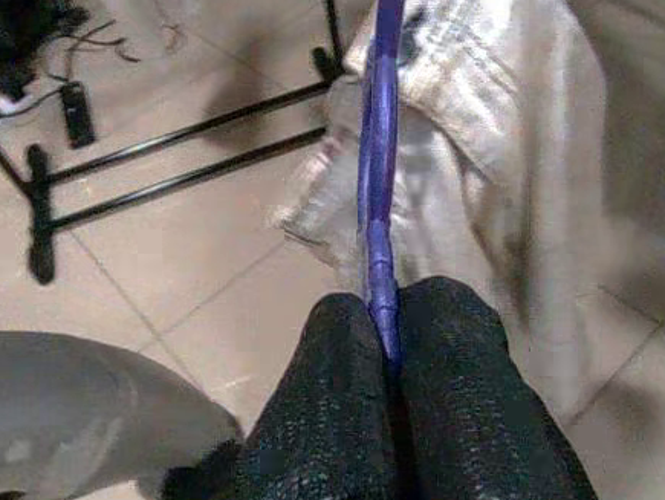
1. Tell me the distance from the camera to point (81, 369). [cm] Roughly is fine. Say it as you would aloud.
thirty-seven centimetres
2. From where the camera stands, is point (483, 317) or point (83, 251) closer?
point (483, 317)
3. Which is more close to camera, point (58, 379) or point (395, 467)?
point (395, 467)
4. Compute the depth of point (454, 450) in camera coordinates. [cm] Roughly is fine. Say it as you would aloud.
six centimetres
5. Roughly how far is point (349, 405) from point (58, 379) in the actual scene in cm? Roughly is fine. Say it as you would aloud.
thirty-three centimetres
6. Say the depth of point (349, 405). [cm] Roughly is fine. Say it as you would aloud.
seven centimetres
7. What is the direct line distance between point (395, 467) and point (483, 317) in cm? Roughly is fine. Say it as you would aloud.
three centimetres
